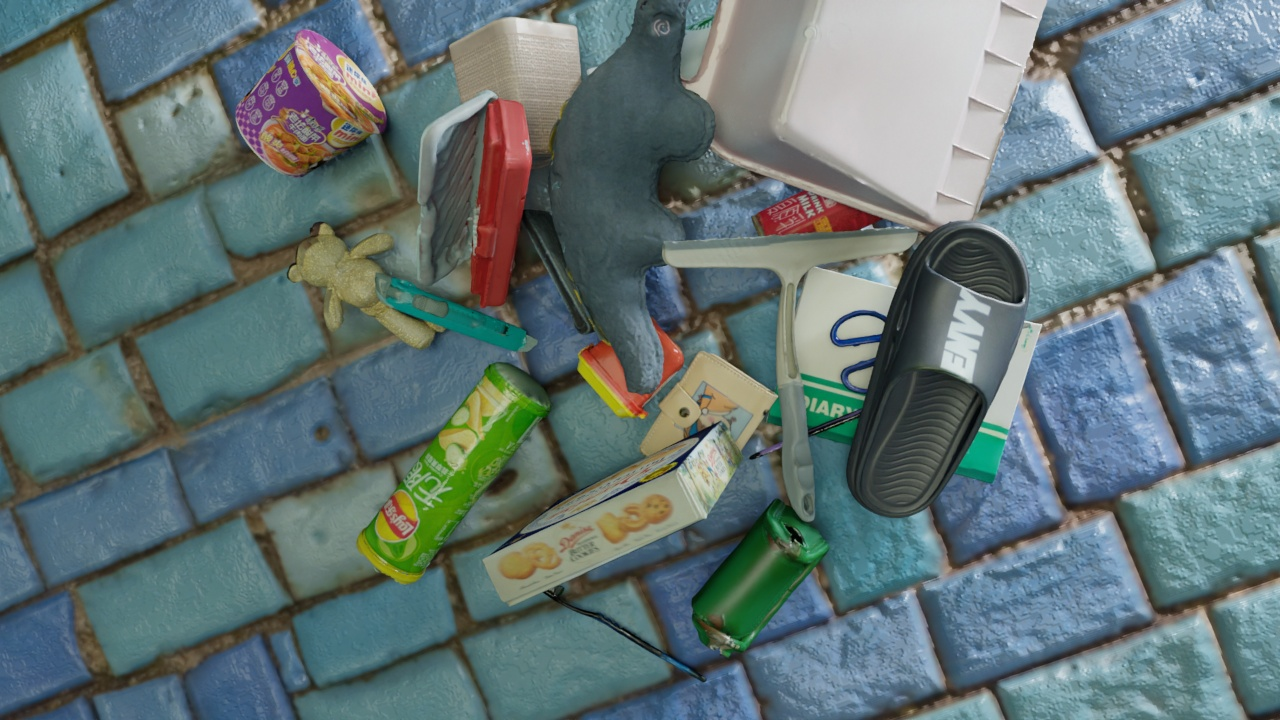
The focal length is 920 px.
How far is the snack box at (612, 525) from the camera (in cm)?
76.3
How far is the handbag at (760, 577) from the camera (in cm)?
79.5
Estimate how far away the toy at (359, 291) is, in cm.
86.8
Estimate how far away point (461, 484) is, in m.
0.817
